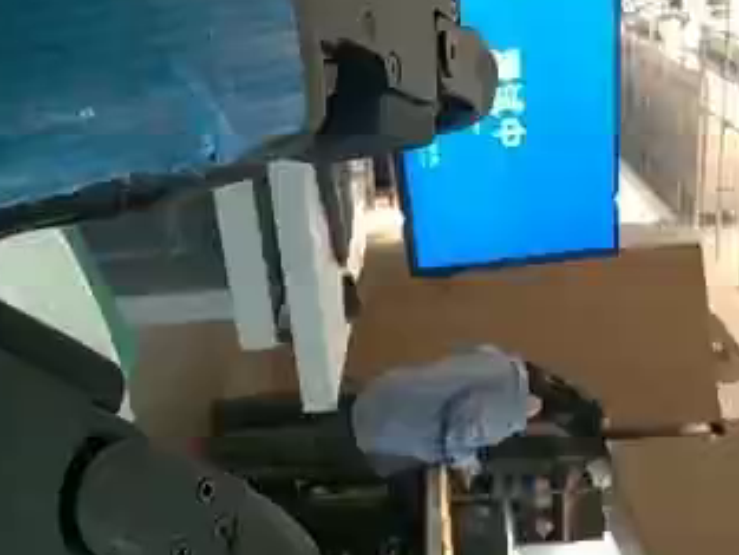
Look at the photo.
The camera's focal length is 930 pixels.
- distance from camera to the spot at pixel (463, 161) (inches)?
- 57.9 inches
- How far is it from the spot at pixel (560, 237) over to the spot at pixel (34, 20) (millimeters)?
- 1544 millimeters
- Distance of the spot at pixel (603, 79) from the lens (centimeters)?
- 140.7 centimeters
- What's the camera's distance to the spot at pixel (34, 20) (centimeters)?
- 6.0 centimeters
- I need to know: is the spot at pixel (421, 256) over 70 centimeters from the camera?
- yes
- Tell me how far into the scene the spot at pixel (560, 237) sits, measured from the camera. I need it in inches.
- 61.6 inches
